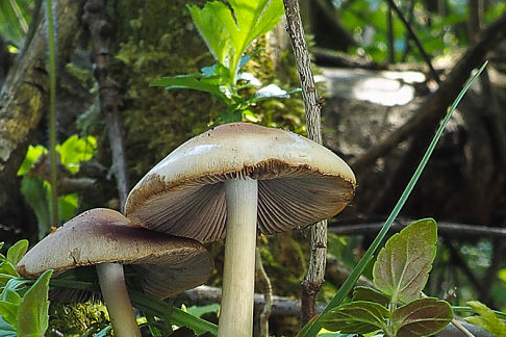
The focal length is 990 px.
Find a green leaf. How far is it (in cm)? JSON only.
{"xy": [406, 261], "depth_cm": 28.2}
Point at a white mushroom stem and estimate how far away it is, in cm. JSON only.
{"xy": [236, 309], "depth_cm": 30.3}
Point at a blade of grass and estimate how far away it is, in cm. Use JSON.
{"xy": [313, 328], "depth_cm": 29.2}
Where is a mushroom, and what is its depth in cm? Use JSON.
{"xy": [235, 212], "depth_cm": 31.0}
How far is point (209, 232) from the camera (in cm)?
36.0
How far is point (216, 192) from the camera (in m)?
0.334
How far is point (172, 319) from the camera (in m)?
0.324
